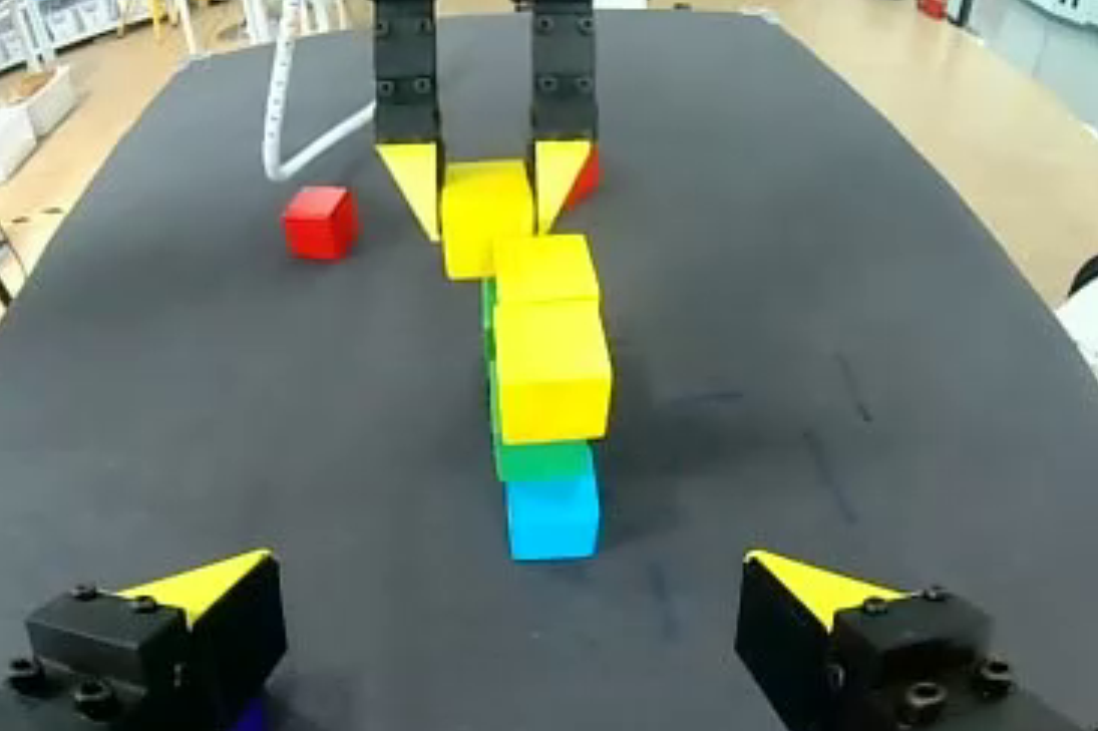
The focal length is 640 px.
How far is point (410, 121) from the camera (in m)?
0.199
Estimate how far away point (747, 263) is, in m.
0.331
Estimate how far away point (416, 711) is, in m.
0.181
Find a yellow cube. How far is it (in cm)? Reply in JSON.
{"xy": [485, 194], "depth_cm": 21.2}
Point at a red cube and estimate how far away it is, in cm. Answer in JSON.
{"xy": [323, 224], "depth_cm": 32.4}
